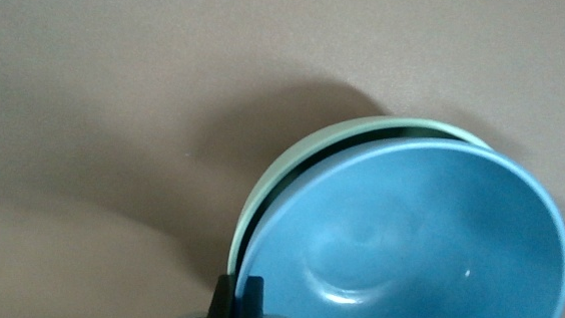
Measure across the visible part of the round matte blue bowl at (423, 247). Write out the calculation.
True size: about 11.7 cm
Opposite edges: (277, 197), (561, 309)
Size in pixels = sqrt((561 - 277)^2 + (309 - 197)^2) = 305 px
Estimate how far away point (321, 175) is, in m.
0.14
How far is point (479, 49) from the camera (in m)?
0.20
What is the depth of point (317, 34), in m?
0.19
